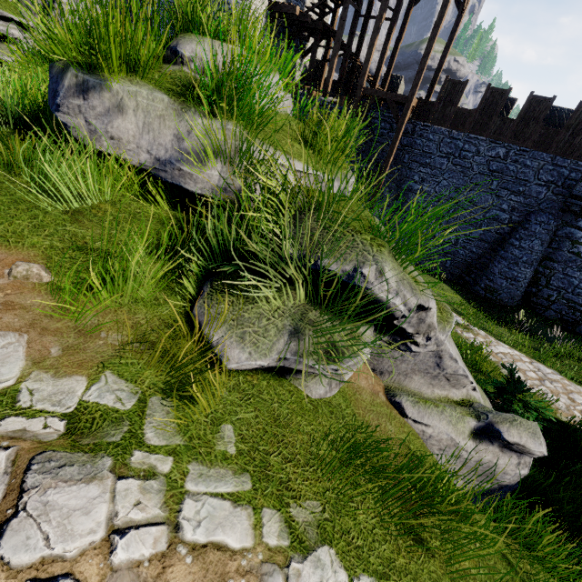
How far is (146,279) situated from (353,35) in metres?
22.2

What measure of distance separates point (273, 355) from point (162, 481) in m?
1.02

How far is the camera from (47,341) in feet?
5.75

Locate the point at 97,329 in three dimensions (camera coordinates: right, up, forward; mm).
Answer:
(-1301, -260, 1959)

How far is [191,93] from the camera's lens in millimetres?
3115

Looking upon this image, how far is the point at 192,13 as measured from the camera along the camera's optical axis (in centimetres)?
344

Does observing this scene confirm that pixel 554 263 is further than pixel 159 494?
Yes

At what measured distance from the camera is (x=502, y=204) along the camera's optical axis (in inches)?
632

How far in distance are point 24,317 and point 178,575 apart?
165 cm

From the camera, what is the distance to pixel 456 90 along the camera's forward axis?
600 inches

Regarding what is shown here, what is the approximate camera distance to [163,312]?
7.58 feet

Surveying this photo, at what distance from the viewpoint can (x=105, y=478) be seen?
126cm

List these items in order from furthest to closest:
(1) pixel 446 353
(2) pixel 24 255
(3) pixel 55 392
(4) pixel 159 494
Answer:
1. (1) pixel 446 353
2. (2) pixel 24 255
3. (3) pixel 55 392
4. (4) pixel 159 494

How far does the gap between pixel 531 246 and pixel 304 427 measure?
18447mm

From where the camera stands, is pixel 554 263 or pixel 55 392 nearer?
pixel 55 392

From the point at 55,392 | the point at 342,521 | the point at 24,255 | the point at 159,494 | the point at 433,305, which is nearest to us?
the point at 159,494

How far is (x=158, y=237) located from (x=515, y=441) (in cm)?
443

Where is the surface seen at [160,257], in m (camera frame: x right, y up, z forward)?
(-1.20, 0.30, 2.67)

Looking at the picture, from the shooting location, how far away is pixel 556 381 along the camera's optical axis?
8406mm

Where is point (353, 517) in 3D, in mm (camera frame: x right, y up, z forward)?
(398, -1448, 1857)

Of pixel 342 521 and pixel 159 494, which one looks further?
pixel 342 521

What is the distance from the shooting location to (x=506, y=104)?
17188 mm

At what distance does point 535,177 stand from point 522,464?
1698 cm
